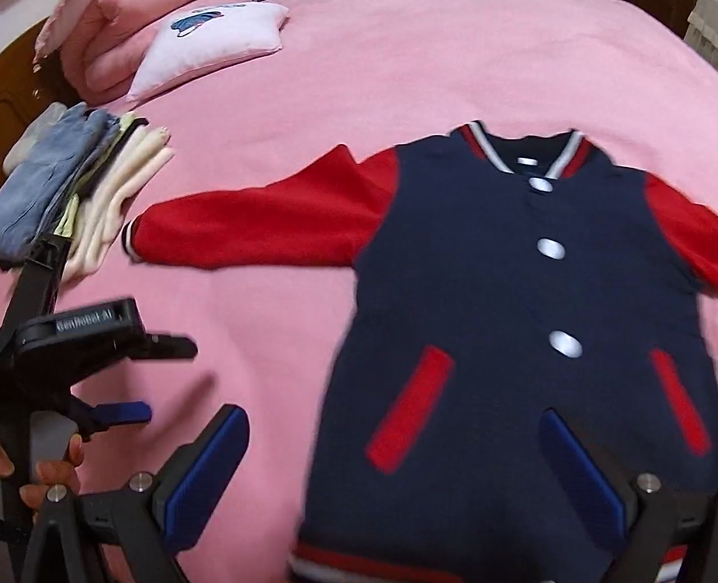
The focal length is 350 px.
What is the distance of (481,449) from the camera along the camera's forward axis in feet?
0.608

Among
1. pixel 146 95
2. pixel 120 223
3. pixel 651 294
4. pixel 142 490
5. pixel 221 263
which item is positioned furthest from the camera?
pixel 146 95

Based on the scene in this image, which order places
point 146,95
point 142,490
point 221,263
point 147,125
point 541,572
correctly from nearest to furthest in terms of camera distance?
point 142,490
point 541,572
point 221,263
point 147,125
point 146,95

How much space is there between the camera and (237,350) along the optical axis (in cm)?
26.8

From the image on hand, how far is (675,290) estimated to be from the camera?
0.202 metres

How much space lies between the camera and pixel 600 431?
0.169 m

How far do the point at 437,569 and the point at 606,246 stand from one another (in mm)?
272

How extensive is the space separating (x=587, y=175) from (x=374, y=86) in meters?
0.313

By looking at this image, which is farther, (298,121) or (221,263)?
(298,121)

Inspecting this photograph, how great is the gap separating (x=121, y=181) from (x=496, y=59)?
59.4 cm

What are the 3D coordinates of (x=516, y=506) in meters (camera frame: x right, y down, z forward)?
(0.089, 0.125, 0.160)

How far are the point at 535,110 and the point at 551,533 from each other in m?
0.433

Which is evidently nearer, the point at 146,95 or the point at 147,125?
the point at 147,125

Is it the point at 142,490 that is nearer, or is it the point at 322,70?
the point at 142,490

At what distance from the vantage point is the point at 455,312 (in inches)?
9.33

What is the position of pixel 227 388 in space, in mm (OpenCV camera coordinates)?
(-105, 74, 254)

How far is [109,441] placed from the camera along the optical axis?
248 mm

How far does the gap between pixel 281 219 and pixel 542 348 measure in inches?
9.45

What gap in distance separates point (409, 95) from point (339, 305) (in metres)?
0.311

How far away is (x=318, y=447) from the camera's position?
0.210m

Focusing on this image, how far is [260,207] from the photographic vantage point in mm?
319

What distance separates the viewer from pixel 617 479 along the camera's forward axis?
6.1cm

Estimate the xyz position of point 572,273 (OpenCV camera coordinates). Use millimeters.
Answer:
(162, -15, 232)
